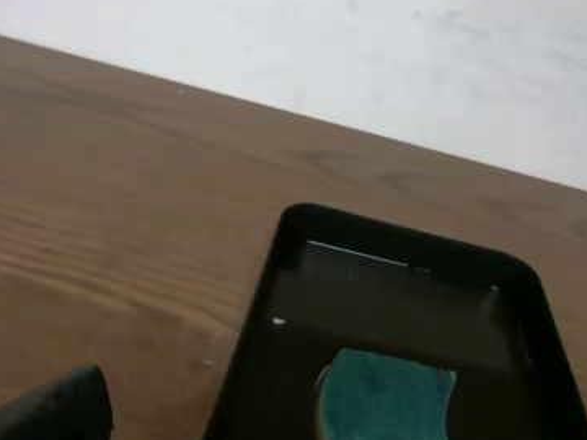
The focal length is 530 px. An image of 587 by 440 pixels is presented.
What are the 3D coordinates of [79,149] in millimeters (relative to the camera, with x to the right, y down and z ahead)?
(-172, -58, 456)

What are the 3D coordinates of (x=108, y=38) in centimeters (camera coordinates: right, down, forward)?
(-19.0, -18.9, 57.4)

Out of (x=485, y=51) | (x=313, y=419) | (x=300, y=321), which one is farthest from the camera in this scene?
(x=485, y=51)

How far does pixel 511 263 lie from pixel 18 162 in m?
0.374

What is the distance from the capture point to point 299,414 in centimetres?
27.8

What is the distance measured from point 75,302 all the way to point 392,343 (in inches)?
7.43

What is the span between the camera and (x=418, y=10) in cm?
50.6

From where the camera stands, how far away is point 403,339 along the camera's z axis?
0.336 metres

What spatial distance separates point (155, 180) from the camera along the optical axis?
439 mm

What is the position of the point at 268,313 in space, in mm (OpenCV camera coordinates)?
(-14, 58, 334)

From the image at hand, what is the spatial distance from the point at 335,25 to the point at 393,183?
0.559ft

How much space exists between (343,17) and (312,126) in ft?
0.391

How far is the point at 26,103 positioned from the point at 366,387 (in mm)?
401

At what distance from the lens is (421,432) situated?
0.258 metres

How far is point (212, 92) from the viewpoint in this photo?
1.961 feet

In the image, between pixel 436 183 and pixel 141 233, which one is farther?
pixel 436 183

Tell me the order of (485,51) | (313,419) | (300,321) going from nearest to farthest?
(313,419) → (300,321) → (485,51)

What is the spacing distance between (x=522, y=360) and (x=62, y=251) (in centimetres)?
30.5

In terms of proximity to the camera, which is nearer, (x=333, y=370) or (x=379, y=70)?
(x=333, y=370)

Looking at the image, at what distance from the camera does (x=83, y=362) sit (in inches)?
11.42

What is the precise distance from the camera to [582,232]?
504 millimetres

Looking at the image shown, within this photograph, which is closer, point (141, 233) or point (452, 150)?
point (141, 233)

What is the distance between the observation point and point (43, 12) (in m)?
0.571
